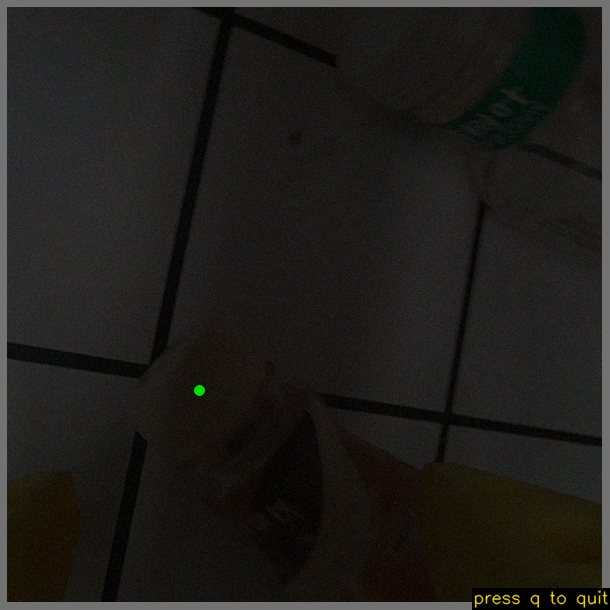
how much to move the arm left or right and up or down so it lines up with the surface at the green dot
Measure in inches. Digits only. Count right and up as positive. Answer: [-0.4, 0.2]
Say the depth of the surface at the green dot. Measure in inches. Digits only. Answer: 4.4
